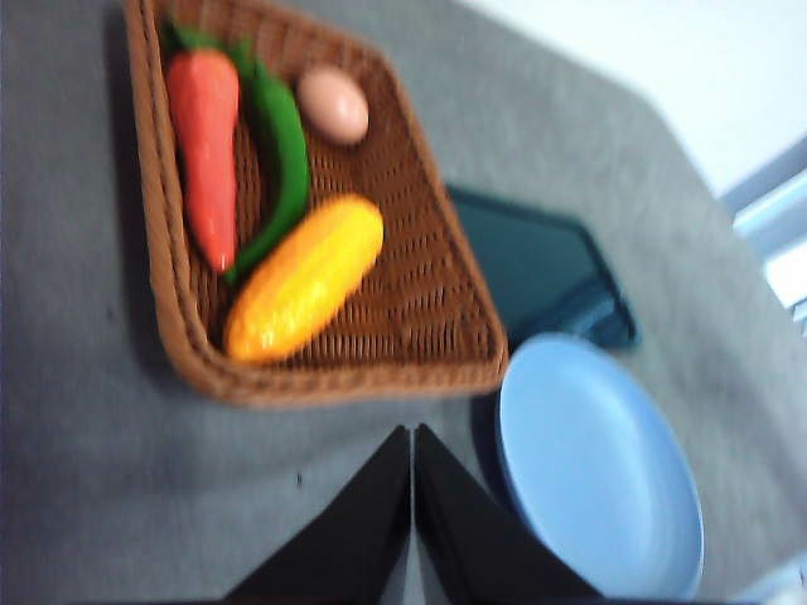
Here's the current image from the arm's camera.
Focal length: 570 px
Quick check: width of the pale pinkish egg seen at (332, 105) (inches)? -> That'd be about 2.5 in.
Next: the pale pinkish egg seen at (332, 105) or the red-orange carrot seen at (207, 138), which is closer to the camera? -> The red-orange carrot is in front.
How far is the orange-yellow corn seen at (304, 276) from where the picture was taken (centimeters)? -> About 29.3 cm from the camera.
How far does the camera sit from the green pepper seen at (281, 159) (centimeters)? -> Depth: 35.5 cm.
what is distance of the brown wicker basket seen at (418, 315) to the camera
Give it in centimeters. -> 37.2 cm, roughly.
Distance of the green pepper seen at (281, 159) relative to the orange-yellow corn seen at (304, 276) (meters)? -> I get 0.101 m.
